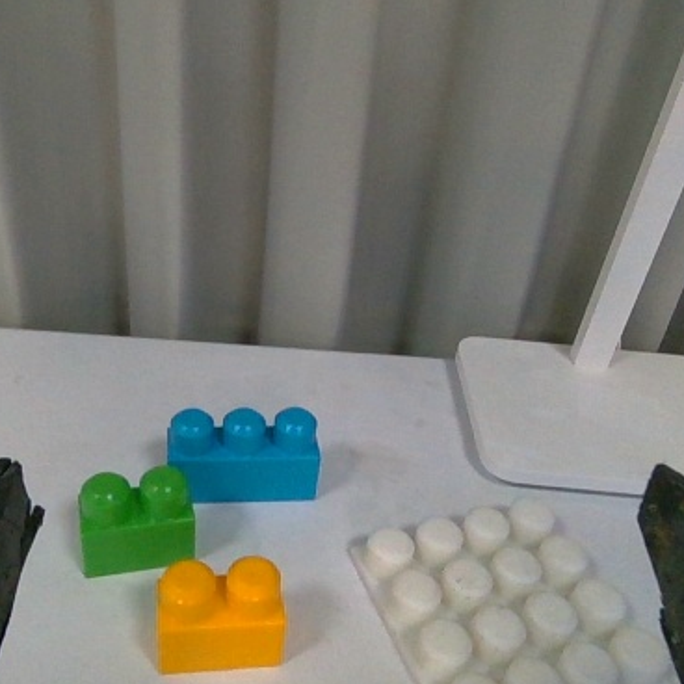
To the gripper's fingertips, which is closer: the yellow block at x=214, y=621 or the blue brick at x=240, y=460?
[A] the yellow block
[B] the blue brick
A
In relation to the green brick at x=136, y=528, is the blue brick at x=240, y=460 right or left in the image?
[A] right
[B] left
A
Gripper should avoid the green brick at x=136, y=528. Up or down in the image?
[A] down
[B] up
B
